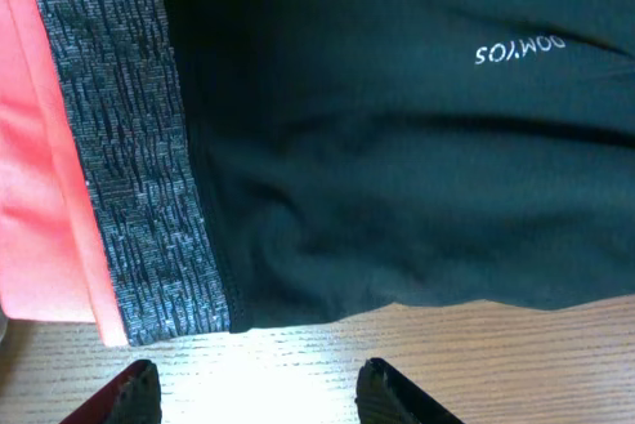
**For the fingers to point straight at the dark fabric located at (107, 34), how much horizontal and vertical travel is needed?**
0.047 meters left, 0.071 meters up

**If the end effector travels 0.2 meters straight along where it's pointed, does it stop short of the dark fabric located at (107, 34)? Yes or no?**
no

